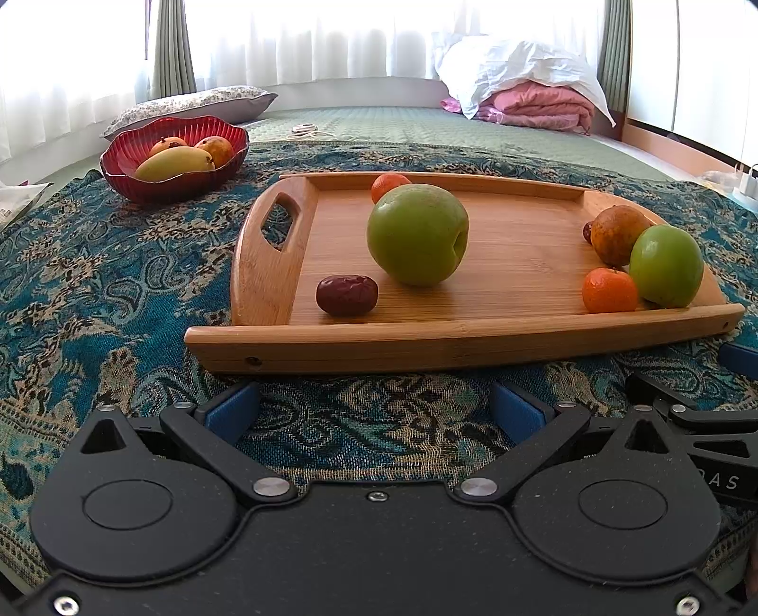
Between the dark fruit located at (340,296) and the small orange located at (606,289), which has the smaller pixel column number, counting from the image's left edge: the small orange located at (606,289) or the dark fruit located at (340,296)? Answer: the dark fruit
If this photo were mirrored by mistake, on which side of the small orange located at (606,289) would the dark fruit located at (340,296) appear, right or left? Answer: right
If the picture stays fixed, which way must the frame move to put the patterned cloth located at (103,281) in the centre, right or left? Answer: left
